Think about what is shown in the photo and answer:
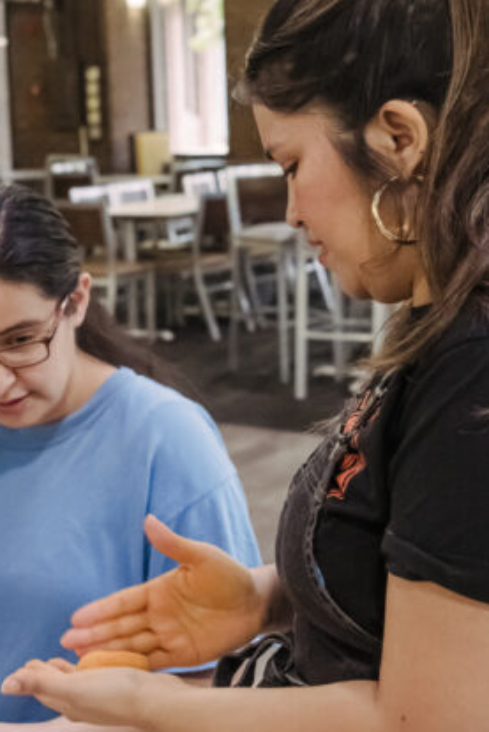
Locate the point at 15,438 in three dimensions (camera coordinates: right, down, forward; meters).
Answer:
(-0.28, 0.09, 1.89)

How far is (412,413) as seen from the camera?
0.99 metres

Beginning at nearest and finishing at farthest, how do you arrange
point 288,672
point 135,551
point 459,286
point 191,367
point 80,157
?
point 459,286, point 288,672, point 135,551, point 191,367, point 80,157

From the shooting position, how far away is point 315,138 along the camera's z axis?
1.06 meters

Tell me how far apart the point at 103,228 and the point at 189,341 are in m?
1.23

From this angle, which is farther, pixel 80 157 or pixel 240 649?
pixel 80 157

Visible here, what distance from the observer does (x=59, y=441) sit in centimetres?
188

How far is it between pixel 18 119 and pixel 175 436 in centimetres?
1237

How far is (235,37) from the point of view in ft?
42.8

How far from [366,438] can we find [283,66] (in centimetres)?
26

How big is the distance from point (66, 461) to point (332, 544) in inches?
33.1

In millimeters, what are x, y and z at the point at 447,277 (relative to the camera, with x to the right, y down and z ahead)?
(130, -57, 1002)

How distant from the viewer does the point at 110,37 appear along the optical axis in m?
13.0

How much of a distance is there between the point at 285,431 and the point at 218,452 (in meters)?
4.61

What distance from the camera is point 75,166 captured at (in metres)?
12.0

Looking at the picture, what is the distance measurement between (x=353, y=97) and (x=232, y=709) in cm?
42

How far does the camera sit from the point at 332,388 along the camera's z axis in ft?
24.5

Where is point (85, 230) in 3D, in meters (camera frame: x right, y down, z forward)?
(-0.84, -0.72, 8.14)

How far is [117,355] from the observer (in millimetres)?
2003

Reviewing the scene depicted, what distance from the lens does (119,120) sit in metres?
13.3

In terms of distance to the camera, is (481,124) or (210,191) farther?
(210,191)

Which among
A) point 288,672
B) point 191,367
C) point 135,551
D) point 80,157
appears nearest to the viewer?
point 288,672

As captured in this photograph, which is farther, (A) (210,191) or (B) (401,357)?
(A) (210,191)
